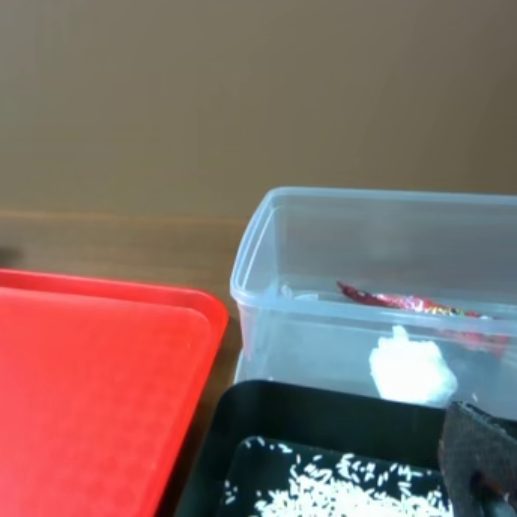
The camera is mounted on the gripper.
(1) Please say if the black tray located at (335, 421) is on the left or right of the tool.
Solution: right
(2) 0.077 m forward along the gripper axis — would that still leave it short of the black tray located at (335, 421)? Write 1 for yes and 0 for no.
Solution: 1
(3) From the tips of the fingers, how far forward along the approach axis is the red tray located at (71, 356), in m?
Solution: ~0.251 m
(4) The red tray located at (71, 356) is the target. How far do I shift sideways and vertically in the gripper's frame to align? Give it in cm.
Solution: left: 11.1 cm, down: 17.6 cm
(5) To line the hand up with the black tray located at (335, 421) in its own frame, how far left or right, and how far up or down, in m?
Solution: right: 0.079 m, down: 0.150 m
